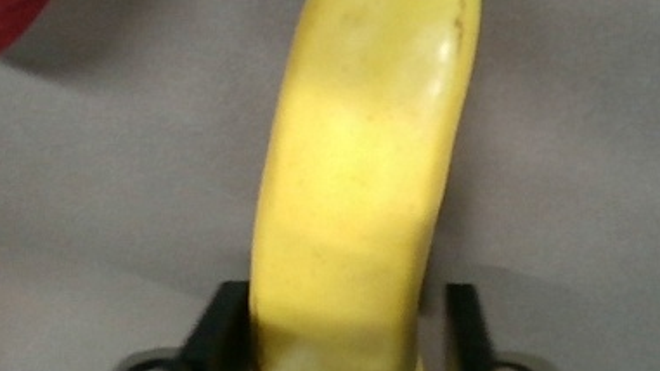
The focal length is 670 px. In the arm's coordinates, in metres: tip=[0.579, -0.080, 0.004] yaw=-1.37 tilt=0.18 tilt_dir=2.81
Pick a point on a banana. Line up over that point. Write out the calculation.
Banana: pixel (376, 77)
Where the gripper would land: (346, 343)
Gap right in the image ~ 0.013 m
Gap up in the image ~ 0.074 m
Image right, in the arm's axes = (cos(yaw), sin(yaw)) = (cos(-1.37), sin(-1.37)) = (0.199, -0.980)
Image up, in the arm's axes = (-sin(yaw), cos(yaw)) = (0.980, 0.199)
Move = gap right * image right + gap up * image up = 0.013 * (0.199, -0.980) + 0.074 * (0.980, 0.199) = (0.075, 0.002) m
Target = tip + move = (0.579, -0.080) + (0.075, 0.002) = (0.654, -0.078) m
Length of the move = sqrt(0.075**2 + 0.002**2) = 0.075 m
Already lined up (within 0.02 m)? 0.075 >= 0.02, so no
